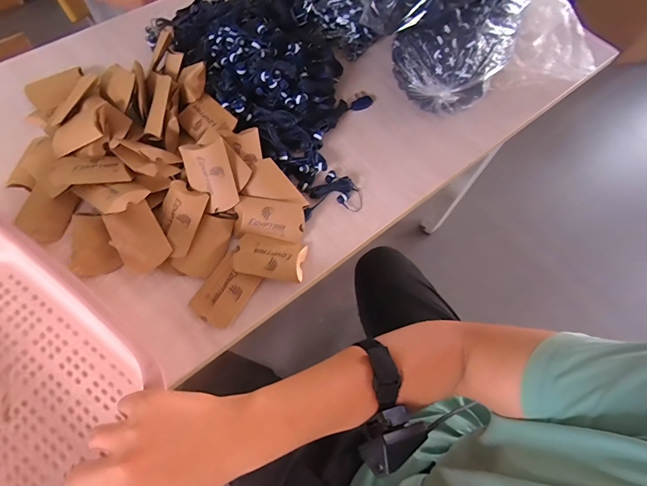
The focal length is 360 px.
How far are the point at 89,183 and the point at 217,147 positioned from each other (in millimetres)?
154

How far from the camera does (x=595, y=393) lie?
27.7 cm

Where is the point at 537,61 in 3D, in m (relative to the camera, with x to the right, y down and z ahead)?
(0.338, -0.286, 0.573)

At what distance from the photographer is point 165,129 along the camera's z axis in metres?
0.467

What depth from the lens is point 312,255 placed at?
18.59 inches

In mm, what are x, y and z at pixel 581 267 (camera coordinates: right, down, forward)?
(943, 89, 1322)

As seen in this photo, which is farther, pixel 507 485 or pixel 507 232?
pixel 507 232

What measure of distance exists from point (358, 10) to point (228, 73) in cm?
23.5

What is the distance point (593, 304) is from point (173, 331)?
1.494m

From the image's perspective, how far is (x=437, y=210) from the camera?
118.3 cm

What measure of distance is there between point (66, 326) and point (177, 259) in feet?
0.462

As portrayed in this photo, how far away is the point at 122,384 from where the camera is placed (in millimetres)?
395

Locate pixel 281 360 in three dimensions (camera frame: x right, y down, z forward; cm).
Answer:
(-13.6, 38.1, 117.3)

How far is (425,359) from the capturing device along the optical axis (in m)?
0.385

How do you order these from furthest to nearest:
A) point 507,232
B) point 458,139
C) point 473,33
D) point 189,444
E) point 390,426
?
1. point 507,232
2. point 458,139
3. point 473,33
4. point 390,426
5. point 189,444

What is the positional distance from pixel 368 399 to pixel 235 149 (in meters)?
0.331

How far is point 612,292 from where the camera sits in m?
1.314

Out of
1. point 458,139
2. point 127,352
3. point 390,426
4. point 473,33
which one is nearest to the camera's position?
point 390,426

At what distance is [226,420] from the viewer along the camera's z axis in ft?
0.976

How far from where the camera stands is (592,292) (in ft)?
4.343

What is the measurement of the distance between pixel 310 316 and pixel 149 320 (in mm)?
800

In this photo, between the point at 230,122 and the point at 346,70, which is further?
the point at 346,70

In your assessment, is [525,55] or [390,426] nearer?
[390,426]
